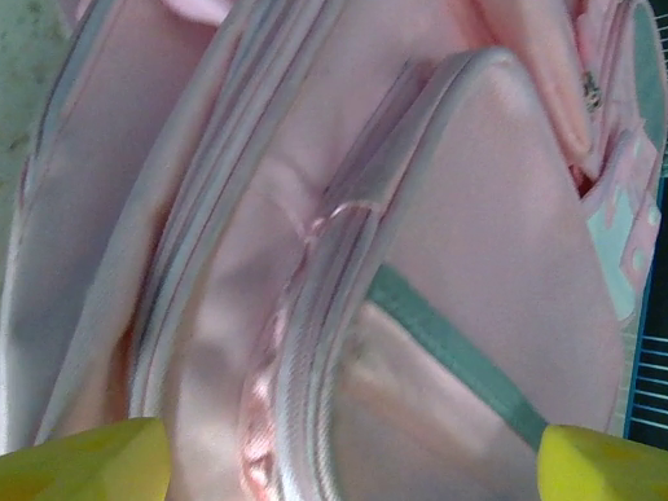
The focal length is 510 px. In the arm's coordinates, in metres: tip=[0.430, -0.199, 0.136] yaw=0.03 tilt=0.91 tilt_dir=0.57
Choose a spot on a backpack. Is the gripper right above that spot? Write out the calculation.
Backpack: at (335, 227)
Spot straight below the gripper: (282, 422)
Error right in the picture ≈ 0.016 m
Error up in the picture ≈ 0.042 m
Picture right, in the arm's axes = (cos(yaw), sin(yaw)) = (cos(0.03), sin(0.03)) = (1.000, 0.030)
Picture up, in the arm's axes = (-sin(yaw), cos(yaw)) = (-0.030, 1.000)
Move = error right * picture right + error up * picture up = 0.016 * (1.000, 0.030) + 0.042 * (-0.030, 1.000) = (0.015, 0.042) m
New position = tip + move = (0.430, -0.199) + (0.015, 0.042) = (0.445, -0.157) m
Distance to move = sqrt(0.015^2 + 0.042^2) = 0.045 m
Lined up (within 0.02 m)? 0.045 >= 0.02, so no
